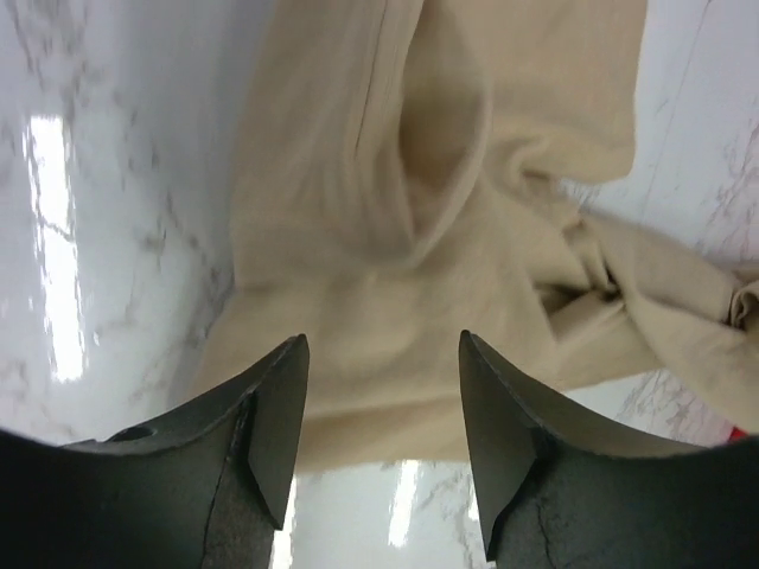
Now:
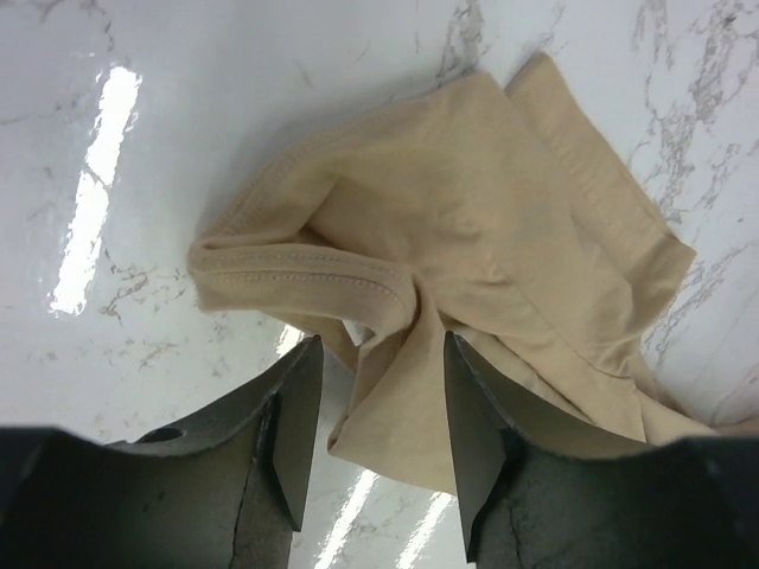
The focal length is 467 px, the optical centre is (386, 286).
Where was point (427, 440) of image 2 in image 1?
hidden
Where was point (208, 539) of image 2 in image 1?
on the gripper
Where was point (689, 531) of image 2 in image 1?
on the gripper
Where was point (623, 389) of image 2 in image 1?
hidden
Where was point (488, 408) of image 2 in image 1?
on the gripper
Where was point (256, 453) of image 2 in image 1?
on the gripper
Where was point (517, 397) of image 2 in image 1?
on the gripper
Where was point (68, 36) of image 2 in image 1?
out of view
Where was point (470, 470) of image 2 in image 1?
on the gripper
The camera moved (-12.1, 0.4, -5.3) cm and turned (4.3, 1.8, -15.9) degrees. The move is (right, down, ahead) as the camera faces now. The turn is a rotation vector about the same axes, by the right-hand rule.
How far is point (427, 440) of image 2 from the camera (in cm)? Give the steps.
Same point in image 1: hidden, so can't triangulate
Depth by eye ≈ 23.8 cm
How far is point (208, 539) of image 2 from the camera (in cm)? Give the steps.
Same point in image 1: it moves with the camera, so can't triangulate
Depth by eye ≈ 6.2 cm
